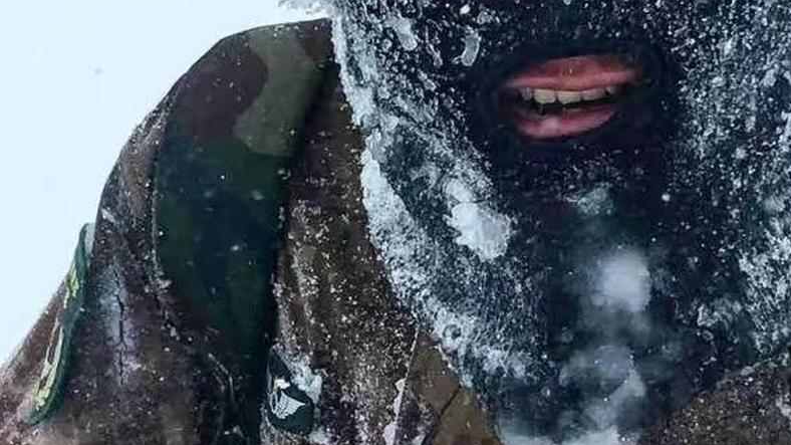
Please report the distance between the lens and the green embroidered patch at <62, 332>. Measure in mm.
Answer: 639 mm.
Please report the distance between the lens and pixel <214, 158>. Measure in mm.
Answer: 611 mm.
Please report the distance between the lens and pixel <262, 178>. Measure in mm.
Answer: 612 mm.
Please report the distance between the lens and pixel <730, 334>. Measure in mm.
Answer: 554 mm.
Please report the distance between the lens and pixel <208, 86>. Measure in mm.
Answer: 624 mm.
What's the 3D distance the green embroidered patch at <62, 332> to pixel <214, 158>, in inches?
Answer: 3.7 in.
